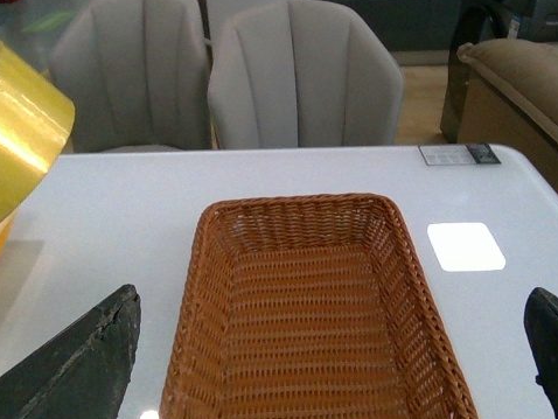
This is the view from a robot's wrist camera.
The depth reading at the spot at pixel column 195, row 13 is 1.221 m.
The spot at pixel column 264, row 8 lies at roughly 1.064 m from the camera.
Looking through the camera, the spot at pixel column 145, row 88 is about 1.375 m away.
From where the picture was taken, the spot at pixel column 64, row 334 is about 0.083 m away.
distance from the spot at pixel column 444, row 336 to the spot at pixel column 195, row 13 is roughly 1.092 m
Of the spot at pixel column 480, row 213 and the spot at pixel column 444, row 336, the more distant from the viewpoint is the spot at pixel column 480, row 213.
